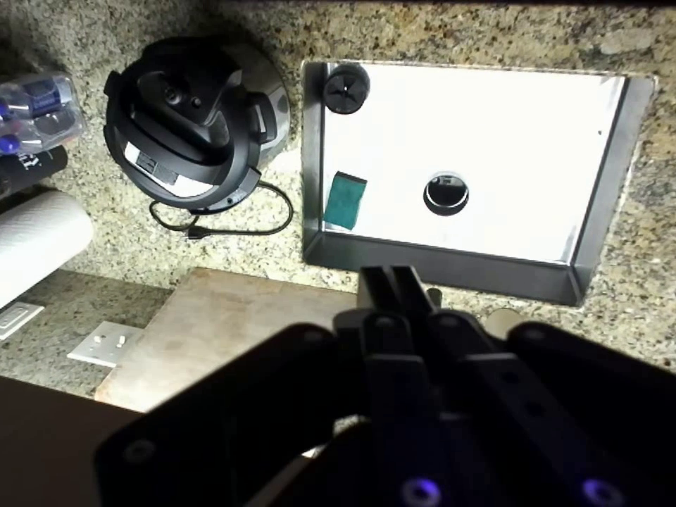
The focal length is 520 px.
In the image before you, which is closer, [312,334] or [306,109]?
[312,334]

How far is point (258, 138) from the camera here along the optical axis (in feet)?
2.411

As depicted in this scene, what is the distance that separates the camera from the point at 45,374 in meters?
0.884

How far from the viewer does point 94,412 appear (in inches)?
16.81

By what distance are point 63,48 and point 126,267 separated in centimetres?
47.6

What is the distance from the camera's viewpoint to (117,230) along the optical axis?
1119 millimetres

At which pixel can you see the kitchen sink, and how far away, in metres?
[503,152], 1.043 metres

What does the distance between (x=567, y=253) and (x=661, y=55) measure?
42.8cm

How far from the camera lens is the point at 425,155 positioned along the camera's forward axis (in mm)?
1082

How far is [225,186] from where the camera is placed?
28.27 inches

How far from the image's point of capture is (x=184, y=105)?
0.664 metres

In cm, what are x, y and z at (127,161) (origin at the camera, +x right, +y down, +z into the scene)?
(-30.6, -13.4, 73.1)

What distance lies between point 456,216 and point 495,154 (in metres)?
0.153

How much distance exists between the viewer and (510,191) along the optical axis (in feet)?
3.533

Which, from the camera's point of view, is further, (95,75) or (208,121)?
(95,75)

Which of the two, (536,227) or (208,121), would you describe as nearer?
(208,121)

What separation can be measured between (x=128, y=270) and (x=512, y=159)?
864 millimetres

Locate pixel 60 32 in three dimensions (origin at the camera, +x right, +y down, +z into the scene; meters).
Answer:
(-0.518, -0.414, 0.925)
